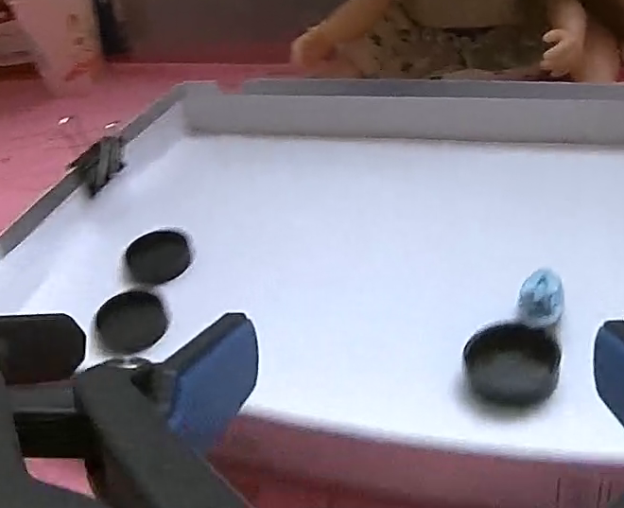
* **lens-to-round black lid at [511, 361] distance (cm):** 24
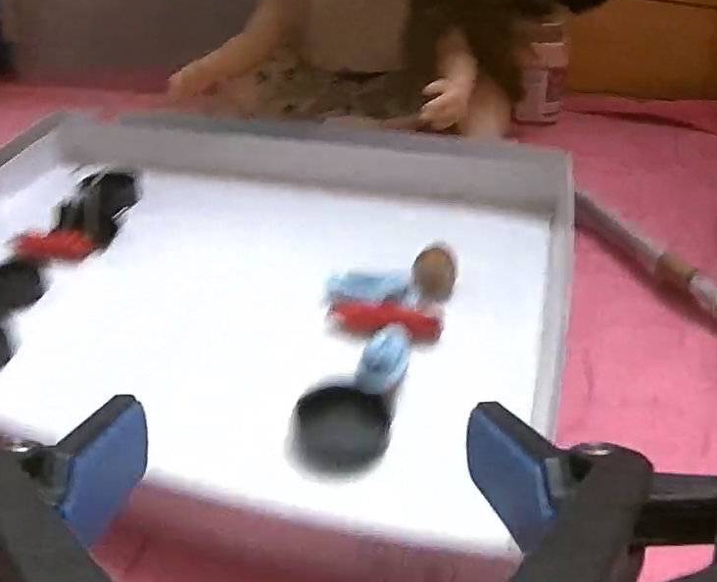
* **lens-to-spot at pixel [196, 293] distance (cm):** 32
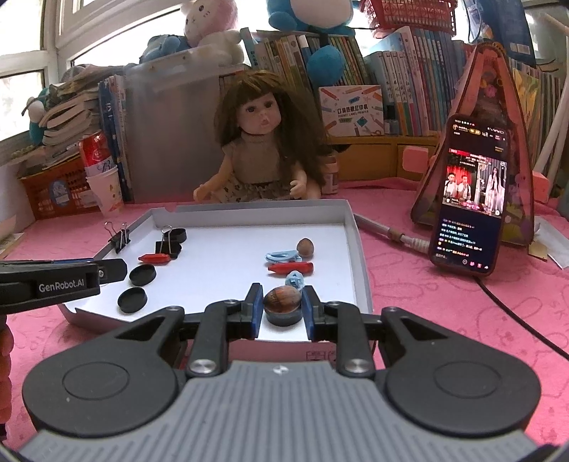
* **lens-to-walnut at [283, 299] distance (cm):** 14
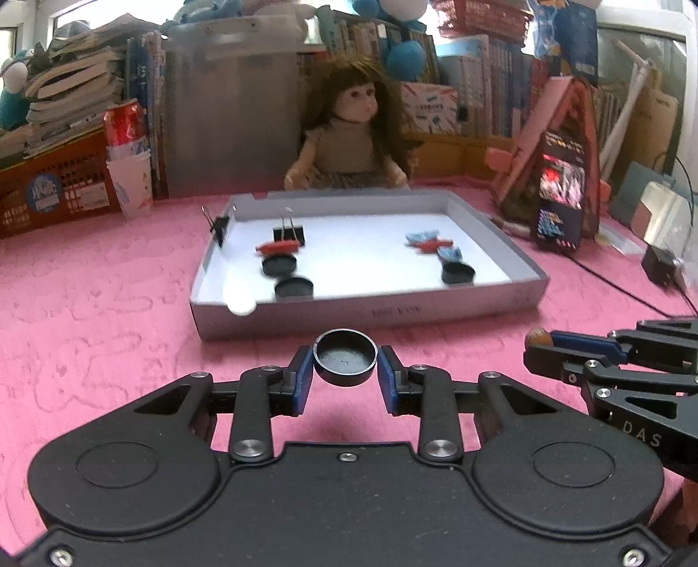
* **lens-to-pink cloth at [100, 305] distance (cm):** 25
